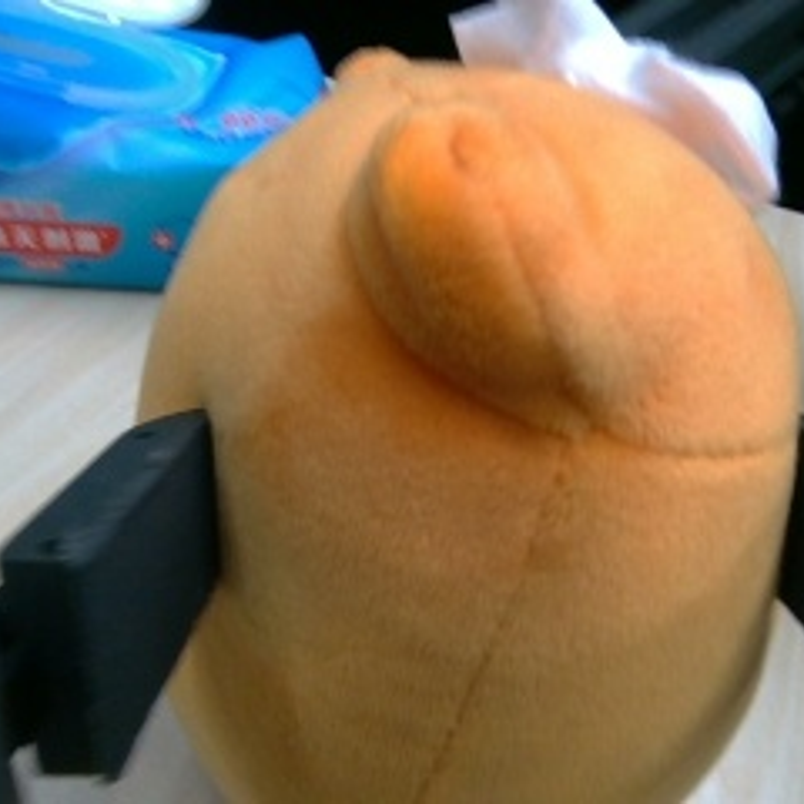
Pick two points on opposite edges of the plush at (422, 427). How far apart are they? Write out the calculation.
True size ≈ 6.7 cm
Edge pixels: (212, 427), (795, 427)
Size in the image = 795 - 212 = 583 px
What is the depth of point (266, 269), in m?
0.08
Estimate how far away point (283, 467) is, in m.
0.08
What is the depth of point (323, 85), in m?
0.30
